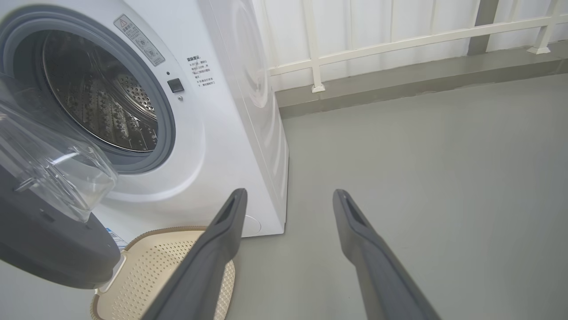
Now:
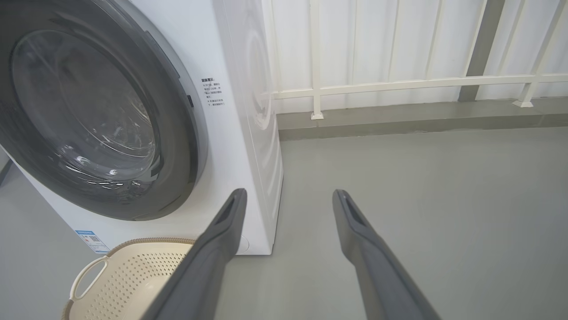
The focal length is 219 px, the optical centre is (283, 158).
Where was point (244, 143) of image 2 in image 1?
[242, 123]
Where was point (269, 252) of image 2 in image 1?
[281, 231]
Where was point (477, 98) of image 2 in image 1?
[488, 49]
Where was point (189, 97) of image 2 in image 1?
[177, 80]
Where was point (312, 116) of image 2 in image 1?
[313, 89]
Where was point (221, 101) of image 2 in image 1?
[211, 80]
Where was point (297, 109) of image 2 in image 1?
[297, 84]
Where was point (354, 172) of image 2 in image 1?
[362, 142]
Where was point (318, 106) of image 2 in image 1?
[318, 77]
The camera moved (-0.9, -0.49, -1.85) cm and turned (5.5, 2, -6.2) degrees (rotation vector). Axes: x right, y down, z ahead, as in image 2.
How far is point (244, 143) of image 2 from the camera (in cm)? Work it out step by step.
In image 1: (242, 123)
Lens distortion: small
Without the rotation = (242, 123) rotated by (-5.5, -2, 6.2) degrees = (237, 139)
Disparity in x = 237 − 244 = -7 px, too small to triangulate
Depth ≈ 40.9 cm
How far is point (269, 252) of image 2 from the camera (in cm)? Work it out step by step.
In image 1: (281, 231)
Lens distortion: small
Without the rotation = (281, 231) rotated by (-5.5, -2, 6.2) degrees = (264, 254)
Disparity in x = 264 − 269 = -5 px, too small to triangulate
Depth ≈ 56.6 cm
